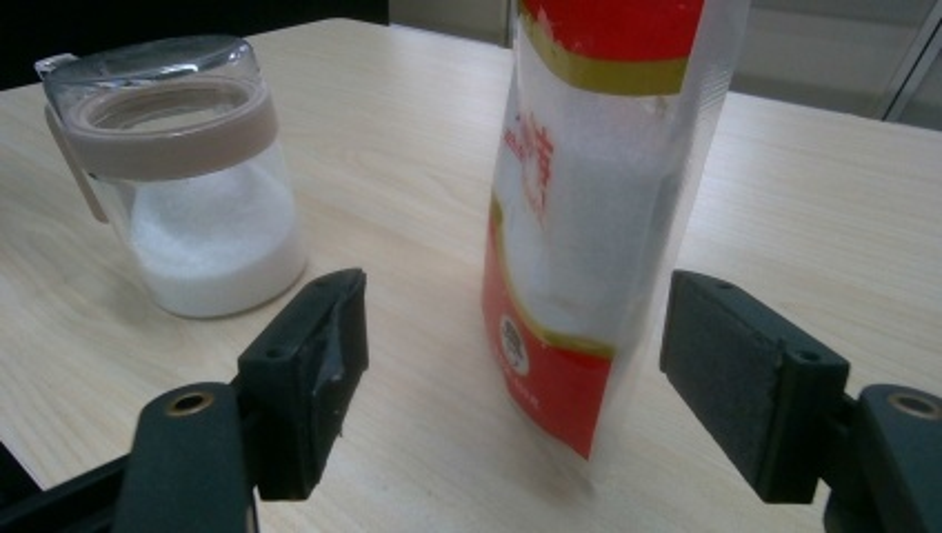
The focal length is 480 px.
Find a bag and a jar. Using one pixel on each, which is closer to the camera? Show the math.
Bag: at (589, 223), depth ≈ 11.0 cm
Jar: at (189, 176), depth ≈ 18.5 cm
Depths: 11.0 < 18.5
Closer: bag
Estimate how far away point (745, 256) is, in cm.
27.5
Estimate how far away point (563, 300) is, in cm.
12.7
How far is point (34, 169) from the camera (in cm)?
35.0
